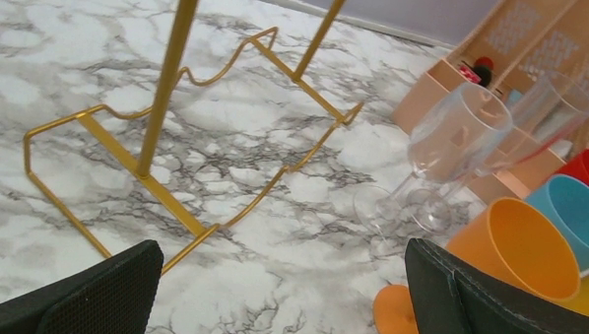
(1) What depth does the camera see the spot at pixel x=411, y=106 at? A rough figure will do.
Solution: It's roughly 0.59 metres from the lens.
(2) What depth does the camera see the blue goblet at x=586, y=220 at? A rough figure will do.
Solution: It's roughly 0.39 metres from the lens.
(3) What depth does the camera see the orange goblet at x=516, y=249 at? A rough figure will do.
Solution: It's roughly 0.35 metres from the lens.
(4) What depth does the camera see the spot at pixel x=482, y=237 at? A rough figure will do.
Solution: It's roughly 0.30 metres from the lens.
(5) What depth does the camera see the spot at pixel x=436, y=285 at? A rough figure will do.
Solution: It's roughly 0.11 metres from the lens.
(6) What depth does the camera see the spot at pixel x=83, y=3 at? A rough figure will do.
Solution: It's roughly 0.52 metres from the lens.
